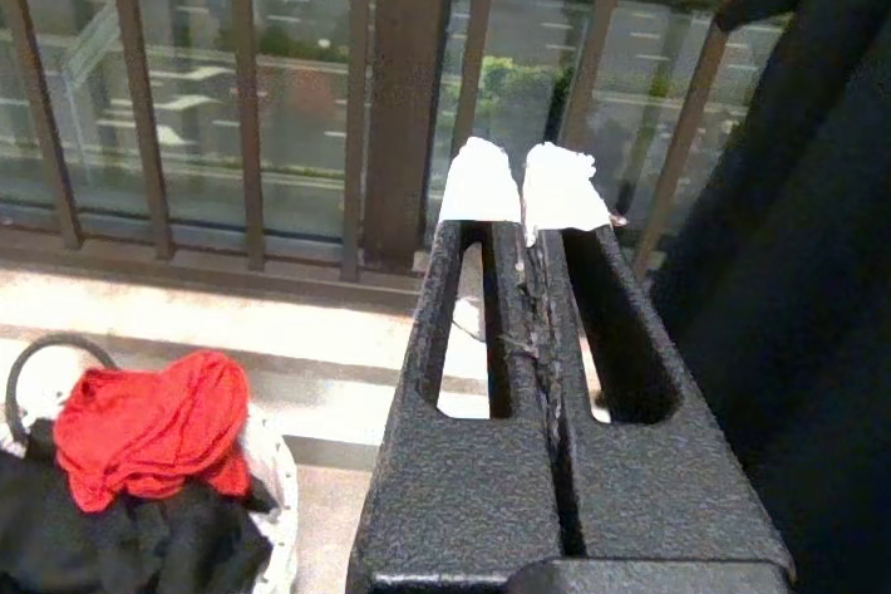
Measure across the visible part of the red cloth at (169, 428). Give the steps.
Actual size ≈ 19.8 cm
Opposite edges: (54, 442), (244, 420)
Size in the image = sqrt((244 - 54)^2 + (442 - 420)^2) = 191 px
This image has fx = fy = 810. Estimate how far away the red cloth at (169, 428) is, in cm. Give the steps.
Depth = focal length * actual size / size in the image = 810 * 19.8 / 191 = 84.0 cm
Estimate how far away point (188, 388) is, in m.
0.919
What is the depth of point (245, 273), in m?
1.114
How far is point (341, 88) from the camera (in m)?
0.965
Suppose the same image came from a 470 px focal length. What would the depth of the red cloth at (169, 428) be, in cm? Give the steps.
Depth = focal length * actual size / size in the image = 470 * 19.8 / 191 = 48.7 cm
